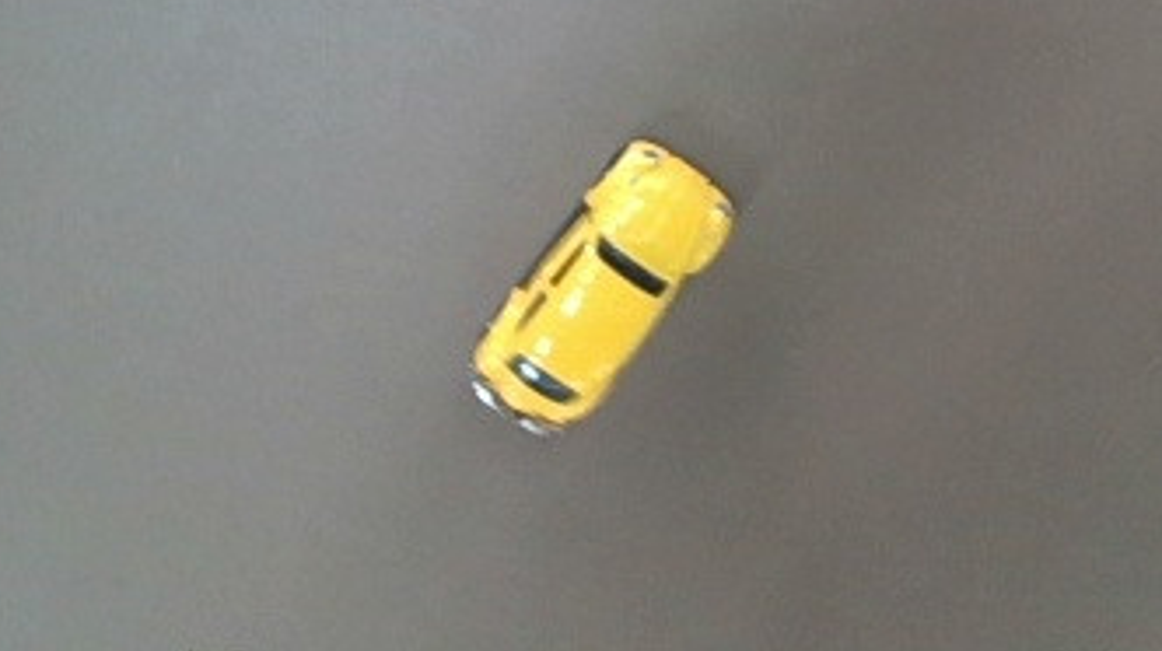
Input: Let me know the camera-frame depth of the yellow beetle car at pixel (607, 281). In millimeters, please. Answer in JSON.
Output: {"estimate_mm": 456}
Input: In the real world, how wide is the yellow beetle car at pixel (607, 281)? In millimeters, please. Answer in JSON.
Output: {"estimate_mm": 46}
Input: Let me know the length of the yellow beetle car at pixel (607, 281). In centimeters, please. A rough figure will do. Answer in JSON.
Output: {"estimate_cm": 11}
